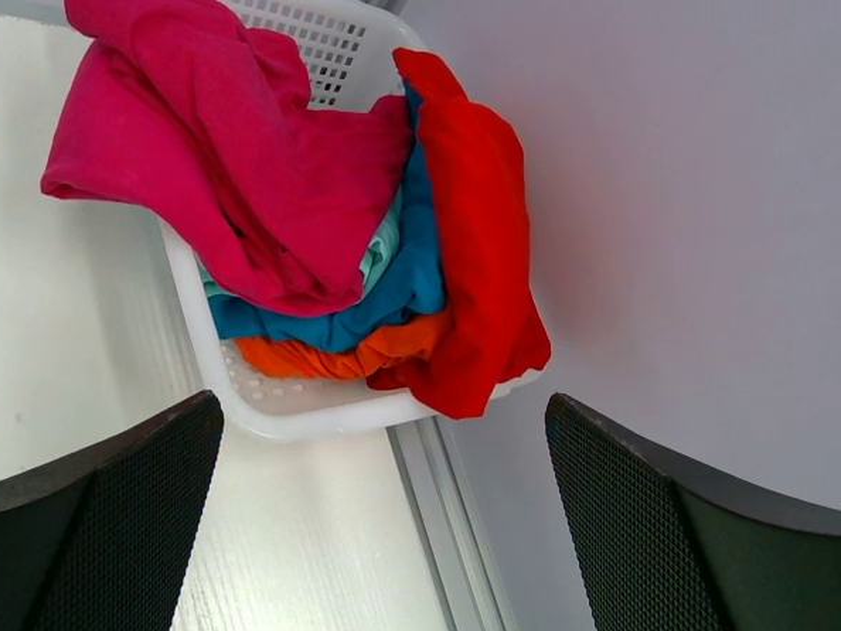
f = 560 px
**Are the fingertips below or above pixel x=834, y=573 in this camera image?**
above

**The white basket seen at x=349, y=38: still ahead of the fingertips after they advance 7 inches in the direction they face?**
yes

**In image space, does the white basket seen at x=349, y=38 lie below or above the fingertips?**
above

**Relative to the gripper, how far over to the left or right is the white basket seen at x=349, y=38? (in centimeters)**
3.5 centimeters left

